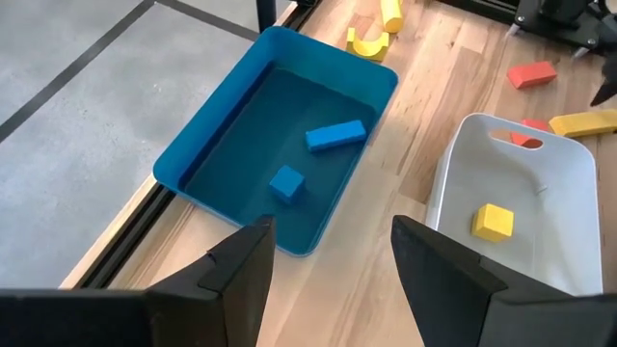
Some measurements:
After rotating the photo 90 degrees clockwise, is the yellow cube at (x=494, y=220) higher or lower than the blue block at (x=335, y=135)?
lower
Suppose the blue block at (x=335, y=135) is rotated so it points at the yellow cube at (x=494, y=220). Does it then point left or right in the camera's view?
right
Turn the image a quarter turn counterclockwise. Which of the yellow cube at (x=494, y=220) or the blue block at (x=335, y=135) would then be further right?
the yellow cube
